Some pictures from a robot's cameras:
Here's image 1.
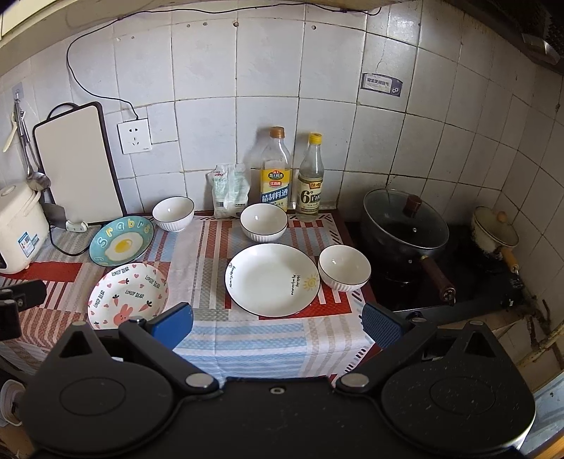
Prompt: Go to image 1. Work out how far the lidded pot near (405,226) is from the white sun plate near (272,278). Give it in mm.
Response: 350

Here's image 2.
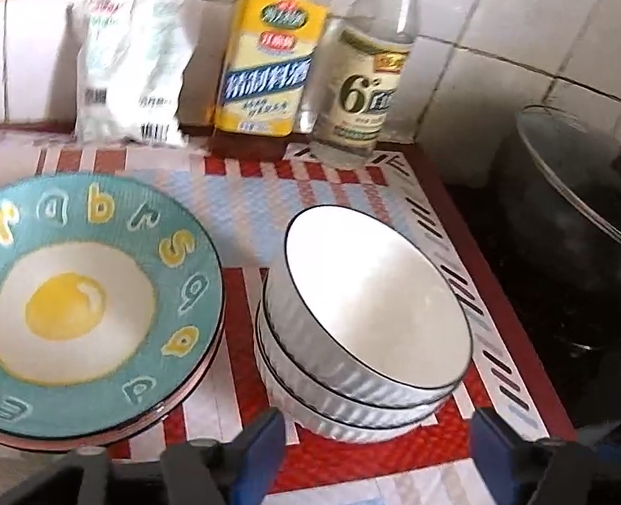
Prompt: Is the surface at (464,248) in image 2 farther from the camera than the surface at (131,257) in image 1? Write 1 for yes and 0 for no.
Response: 0

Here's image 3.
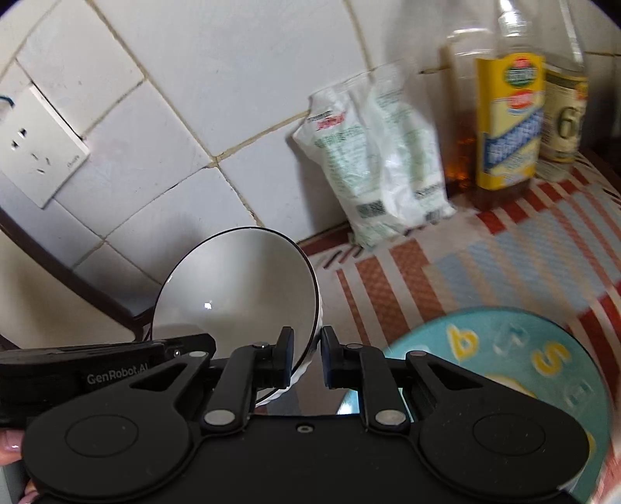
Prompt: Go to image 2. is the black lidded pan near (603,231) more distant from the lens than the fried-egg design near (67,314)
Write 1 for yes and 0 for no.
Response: 1

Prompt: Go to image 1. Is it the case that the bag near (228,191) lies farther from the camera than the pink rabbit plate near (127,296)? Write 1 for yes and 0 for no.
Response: 1

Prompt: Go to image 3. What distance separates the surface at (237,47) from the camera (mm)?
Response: 174

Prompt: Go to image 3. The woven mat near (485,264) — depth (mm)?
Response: 177

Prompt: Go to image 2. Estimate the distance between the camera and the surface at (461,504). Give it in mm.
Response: 291

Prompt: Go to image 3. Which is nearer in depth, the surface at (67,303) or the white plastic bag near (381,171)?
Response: white plastic bag near (381,171)

